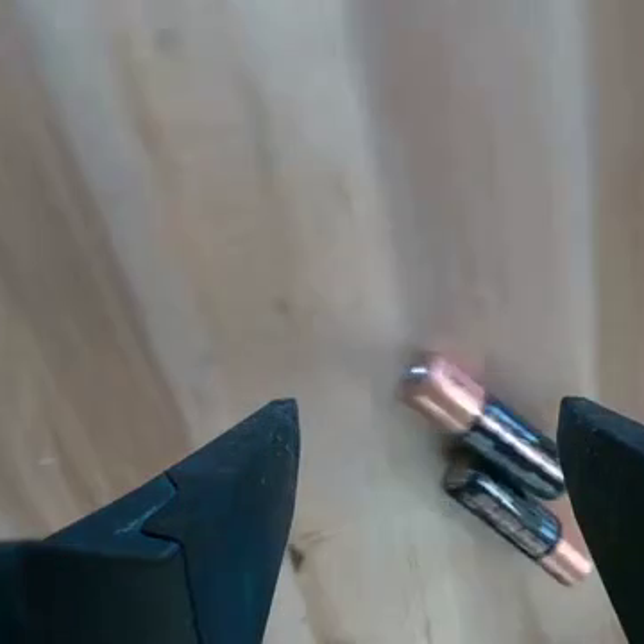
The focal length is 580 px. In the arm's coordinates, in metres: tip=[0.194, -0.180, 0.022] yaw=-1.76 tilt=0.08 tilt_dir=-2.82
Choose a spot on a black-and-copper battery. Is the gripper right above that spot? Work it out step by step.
Black-and-copper battery: at (444, 392)
Where the gripper would land: (419, 340)
Gap right in the picture ≈ 0.007 m
Gap up in the picture ≈ -0.013 m
Picture right, in the arm's axes = (cos(yaw), sin(yaw)) = (cos(-1.76), sin(-1.76)) = (-0.188, -0.982)
Picture up, in the arm's axes = (-sin(yaw), cos(yaw)) = (0.982, -0.188)
Move = gap right × picture right + gap up × picture up = 0.007 × (-0.188, -0.982) + (-0.013) × (0.982, -0.188) = (-0.014, -0.004) m
New position = tip + move = (0.194, -0.180) + (-0.014, -0.004) = (0.180, -0.184) m
Distance to move = √((-0.014)² + (-0.004)²) = 0.015 m
Lined up (within 0.02 m)? 0.015 < 0.02, so yes
